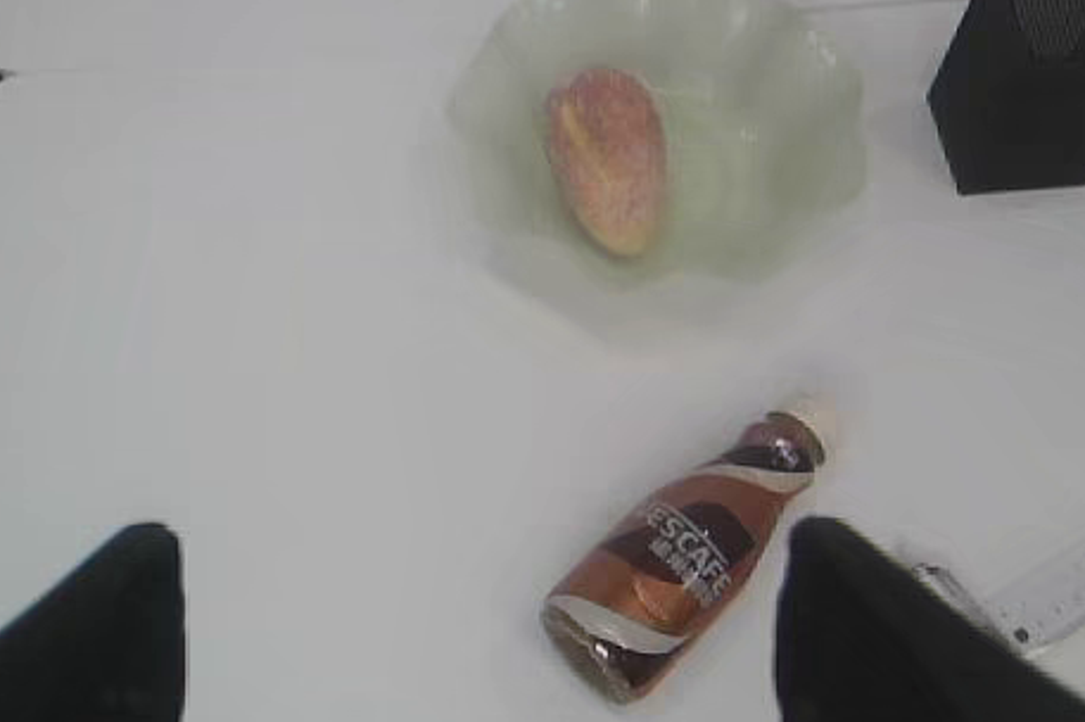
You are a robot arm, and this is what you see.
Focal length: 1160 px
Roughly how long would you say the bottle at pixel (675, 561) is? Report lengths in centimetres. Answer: 16.3 centimetres
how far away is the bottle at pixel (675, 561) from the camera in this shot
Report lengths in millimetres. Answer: 493 millimetres
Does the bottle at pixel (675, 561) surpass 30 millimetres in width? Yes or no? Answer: yes
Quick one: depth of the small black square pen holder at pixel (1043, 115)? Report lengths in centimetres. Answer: 58.5 centimetres
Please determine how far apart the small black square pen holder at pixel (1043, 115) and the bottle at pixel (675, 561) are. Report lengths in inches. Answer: 11.7 inches
